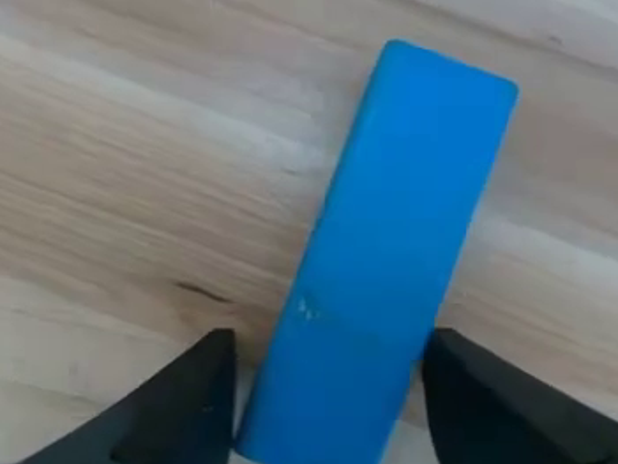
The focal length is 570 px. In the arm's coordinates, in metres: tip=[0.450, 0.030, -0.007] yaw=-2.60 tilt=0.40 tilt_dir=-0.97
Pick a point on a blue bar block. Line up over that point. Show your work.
Blue bar block: pixel (376, 267)
Where the gripper would land: (332, 356)
Error right in the image ≈ 0.005 m
Error up in the image ≈ 0.017 m
Image right, in the arm's axes = (cos(yaw), sin(yaw)) = (cos(-2.60), sin(-2.60)) = (-0.857, -0.516)
Image up, in the arm's axes = (-sin(yaw), cos(yaw)) = (0.516, -0.857)
Move = error right · image right + error up · image up = 0.005 · (-0.857, -0.516) + 0.017 · (0.516, -0.857) = (0.004, -0.017) m
Goal = tip + move = (0.450, 0.030) + (0.004, -0.017) = (0.454, 0.013) m
Length of the move = √(0.004² + (-0.017)²) = 0.017 m
Already lined up (within 0.02 m)? 0.017 < 0.02, so yes
